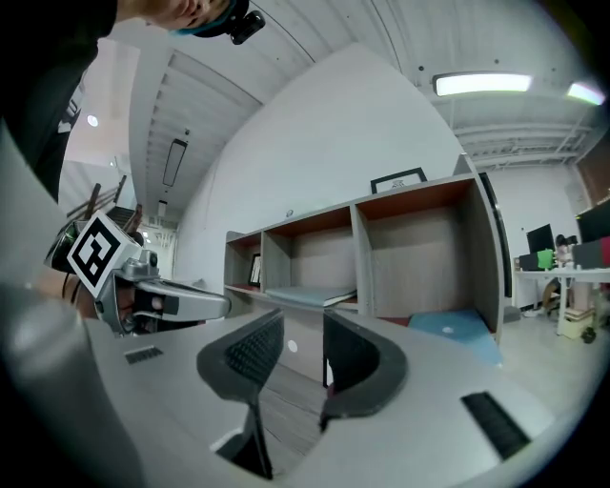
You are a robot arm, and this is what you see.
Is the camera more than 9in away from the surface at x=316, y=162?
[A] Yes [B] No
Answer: A
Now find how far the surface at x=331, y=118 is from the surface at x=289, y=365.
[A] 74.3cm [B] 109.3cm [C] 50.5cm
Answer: B
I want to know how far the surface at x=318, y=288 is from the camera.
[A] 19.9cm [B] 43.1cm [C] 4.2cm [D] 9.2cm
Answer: B
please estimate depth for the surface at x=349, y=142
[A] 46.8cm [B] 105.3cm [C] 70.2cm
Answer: A
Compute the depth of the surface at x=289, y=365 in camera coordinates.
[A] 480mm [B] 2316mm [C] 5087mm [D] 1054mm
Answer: A
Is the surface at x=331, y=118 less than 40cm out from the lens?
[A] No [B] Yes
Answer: A
